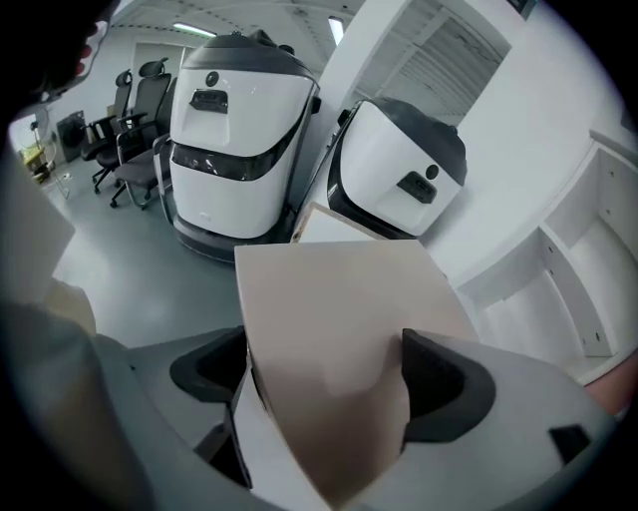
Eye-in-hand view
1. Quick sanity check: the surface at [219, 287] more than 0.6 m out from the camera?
yes
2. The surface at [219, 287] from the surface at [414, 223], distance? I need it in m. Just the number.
1.073
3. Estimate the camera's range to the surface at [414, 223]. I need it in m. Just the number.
0.578
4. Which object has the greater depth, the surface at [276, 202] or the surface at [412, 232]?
surface at [276, 202]
